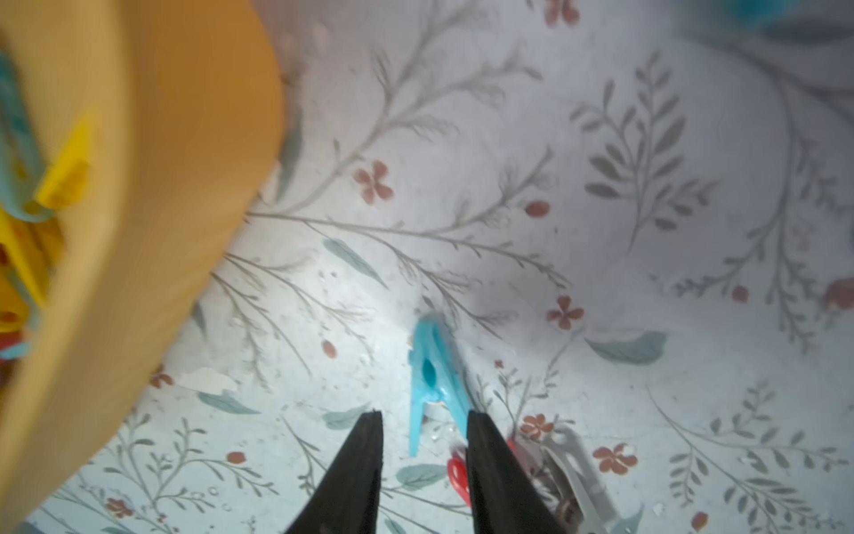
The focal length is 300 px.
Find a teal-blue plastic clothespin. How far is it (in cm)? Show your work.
Position in the image: (437, 384)
Endpoints: (411, 387), (463, 386)
Size in the image = √((463 − 411)² + (387 − 386)²) = 52 px
Real size ≈ 2.1 cm
Depth = focal length × real size / size in the image = 300 × 2.1 / 52 = 12.1 cm
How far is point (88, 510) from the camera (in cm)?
18.2
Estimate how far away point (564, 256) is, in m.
0.107
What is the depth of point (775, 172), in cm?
9.2
